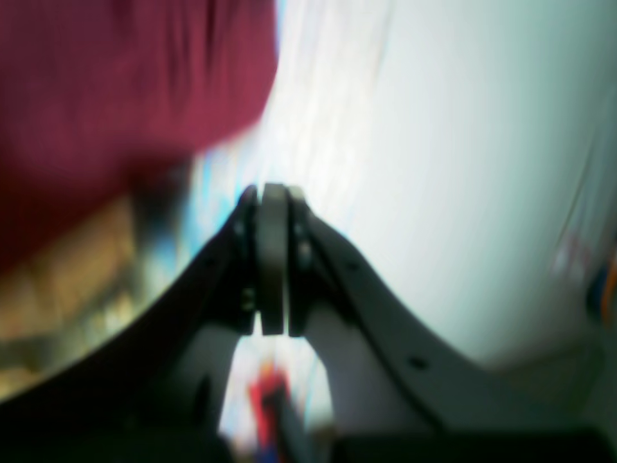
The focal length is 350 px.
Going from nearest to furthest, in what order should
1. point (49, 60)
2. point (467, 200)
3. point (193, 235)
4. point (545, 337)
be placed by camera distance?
point (49, 60) → point (193, 235) → point (467, 200) → point (545, 337)

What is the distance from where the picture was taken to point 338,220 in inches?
9.04

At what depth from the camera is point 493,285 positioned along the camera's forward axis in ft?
1.37

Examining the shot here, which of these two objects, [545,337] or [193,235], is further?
[545,337]

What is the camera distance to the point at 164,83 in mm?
145

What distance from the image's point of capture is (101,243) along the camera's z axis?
0.464ft

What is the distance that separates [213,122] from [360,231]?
0.415 ft

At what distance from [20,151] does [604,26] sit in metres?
0.64

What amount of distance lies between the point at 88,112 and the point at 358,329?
130 millimetres

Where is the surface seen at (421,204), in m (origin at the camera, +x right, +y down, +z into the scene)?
(0.088, -0.021, 0.288)

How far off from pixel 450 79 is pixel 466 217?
125mm

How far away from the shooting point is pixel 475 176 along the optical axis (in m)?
0.33

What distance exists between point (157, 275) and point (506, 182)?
357 mm

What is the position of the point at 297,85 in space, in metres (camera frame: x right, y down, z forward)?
(-0.007, -0.078, 0.189)

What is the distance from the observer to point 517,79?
13.80 inches

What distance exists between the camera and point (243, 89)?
169 mm

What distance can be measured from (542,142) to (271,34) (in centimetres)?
37.0

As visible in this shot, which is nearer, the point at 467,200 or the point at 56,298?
the point at 56,298

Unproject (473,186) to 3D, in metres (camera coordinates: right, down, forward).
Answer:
(0.149, -0.041, 0.336)

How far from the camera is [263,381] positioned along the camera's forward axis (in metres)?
0.22

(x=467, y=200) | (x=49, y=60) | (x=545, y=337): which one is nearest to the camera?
(x=49, y=60)

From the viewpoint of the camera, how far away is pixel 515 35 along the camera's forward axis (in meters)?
0.33
